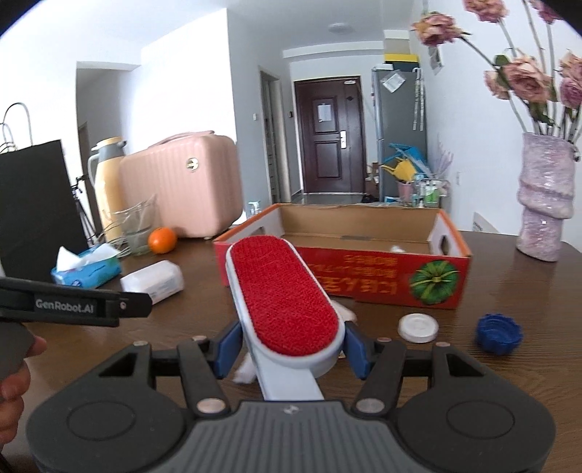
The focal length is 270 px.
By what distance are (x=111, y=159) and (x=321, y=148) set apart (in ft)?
14.210

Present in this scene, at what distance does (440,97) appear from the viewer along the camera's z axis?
167.1 cm

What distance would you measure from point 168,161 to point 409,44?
11.903 feet

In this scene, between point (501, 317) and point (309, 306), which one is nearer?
point (309, 306)

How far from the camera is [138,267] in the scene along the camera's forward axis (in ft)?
1.618

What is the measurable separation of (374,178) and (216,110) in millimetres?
2358

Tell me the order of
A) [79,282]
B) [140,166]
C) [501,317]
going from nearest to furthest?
[501,317] < [79,282] < [140,166]

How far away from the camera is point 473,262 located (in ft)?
1.260

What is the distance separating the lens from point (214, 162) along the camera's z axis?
52.0 cm

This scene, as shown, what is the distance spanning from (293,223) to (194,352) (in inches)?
18.99

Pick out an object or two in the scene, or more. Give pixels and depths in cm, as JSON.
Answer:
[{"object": "red cardboard box", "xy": [382, 269], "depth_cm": 29.2}, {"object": "table", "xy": [509, 291], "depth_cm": 29.4}, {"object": "red lint brush", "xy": [286, 302], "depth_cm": 13.7}]

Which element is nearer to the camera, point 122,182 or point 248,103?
point 122,182

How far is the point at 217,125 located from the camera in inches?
100.52

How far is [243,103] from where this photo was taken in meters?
2.638

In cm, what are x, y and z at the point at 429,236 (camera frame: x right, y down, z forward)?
(25.8, -4.9, 46.4)

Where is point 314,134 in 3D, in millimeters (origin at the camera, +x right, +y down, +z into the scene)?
(379, -2251, 4377)

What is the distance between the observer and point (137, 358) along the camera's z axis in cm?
7.4

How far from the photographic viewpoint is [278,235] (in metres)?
0.548
